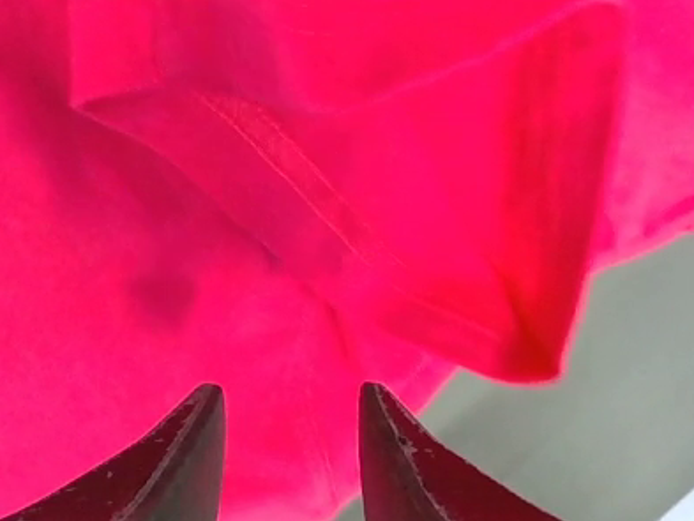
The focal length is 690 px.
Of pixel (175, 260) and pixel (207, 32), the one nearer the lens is pixel (207, 32).
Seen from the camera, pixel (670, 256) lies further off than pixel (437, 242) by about 83 millimetres.
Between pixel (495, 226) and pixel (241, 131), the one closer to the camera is pixel (241, 131).
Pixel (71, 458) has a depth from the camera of 169 millimetres.
